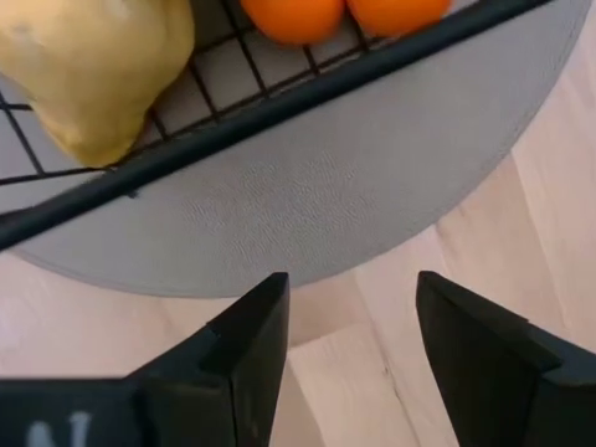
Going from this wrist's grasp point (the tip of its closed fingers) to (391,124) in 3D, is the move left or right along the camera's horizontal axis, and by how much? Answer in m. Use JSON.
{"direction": "right", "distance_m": 0.028}

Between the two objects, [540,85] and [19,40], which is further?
[540,85]

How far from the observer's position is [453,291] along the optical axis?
0.086m

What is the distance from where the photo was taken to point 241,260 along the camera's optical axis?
195 mm

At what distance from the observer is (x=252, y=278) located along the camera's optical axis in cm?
19.7

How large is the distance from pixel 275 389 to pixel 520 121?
0.559 ft

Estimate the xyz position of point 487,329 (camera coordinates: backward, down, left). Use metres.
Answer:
(-0.069, 0.019, -0.034)

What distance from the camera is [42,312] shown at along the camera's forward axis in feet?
0.656

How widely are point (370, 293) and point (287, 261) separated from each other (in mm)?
45

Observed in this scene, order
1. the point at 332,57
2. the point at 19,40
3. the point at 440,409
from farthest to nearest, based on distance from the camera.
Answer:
the point at 440,409 → the point at 332,57 → the point at 19,40

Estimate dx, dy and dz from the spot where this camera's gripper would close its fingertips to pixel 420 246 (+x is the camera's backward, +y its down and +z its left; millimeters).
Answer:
(-85, -7, -45)

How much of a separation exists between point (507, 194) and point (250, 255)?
12.9 centimetres

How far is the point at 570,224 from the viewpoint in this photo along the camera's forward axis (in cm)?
19.0

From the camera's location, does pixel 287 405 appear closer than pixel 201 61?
No

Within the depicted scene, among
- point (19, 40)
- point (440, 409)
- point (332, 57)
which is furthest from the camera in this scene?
point (440, 409)

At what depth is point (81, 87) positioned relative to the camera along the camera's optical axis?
0.423ft

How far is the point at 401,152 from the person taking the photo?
0.186m

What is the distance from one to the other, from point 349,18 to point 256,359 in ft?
0.528

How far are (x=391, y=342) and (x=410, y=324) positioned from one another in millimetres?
13

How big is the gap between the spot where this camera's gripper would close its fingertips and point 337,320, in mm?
98

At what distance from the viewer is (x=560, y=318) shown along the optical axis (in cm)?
19.9

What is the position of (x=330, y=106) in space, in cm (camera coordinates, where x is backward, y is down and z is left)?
(-18.3, -5.4, -1.5)

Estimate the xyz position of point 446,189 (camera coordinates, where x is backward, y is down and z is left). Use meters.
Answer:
(-0.188, -0.017, -0.072)

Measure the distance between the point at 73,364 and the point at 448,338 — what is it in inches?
7.64

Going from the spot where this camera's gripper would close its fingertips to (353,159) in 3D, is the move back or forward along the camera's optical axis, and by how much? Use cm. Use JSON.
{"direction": "forward", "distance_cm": 7.8}

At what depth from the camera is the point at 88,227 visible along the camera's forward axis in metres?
0.194

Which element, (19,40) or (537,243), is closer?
(19,40)
